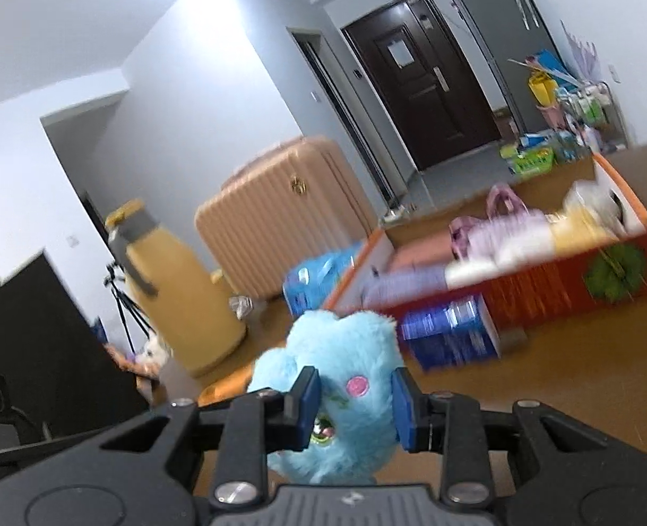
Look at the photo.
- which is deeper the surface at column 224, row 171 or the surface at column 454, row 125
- The surface at column 454, row 125
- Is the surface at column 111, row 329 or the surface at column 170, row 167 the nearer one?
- The surface at column 111, row 329
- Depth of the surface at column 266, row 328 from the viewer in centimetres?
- Around 66 centimetres
